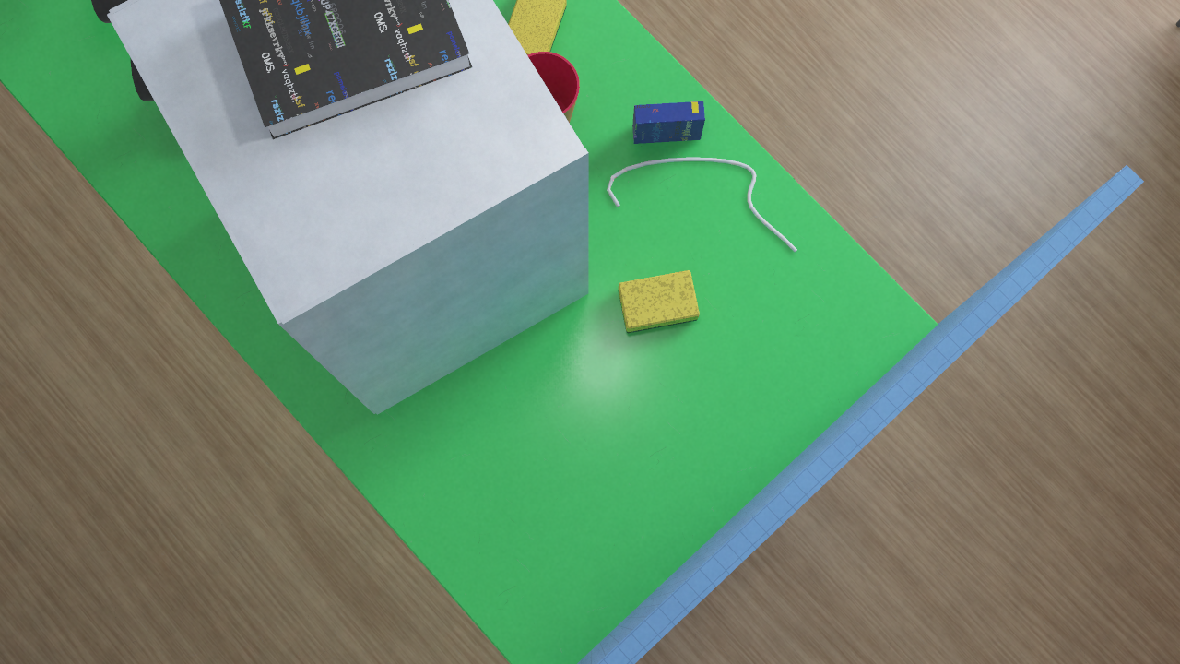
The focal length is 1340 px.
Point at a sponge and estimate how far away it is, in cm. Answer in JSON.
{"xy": [658, 302], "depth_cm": 169.9}
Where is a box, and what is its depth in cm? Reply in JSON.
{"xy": [668, 122], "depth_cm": 170.3}
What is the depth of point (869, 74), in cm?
268.3
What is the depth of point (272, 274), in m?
1.185
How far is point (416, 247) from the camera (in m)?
1.189
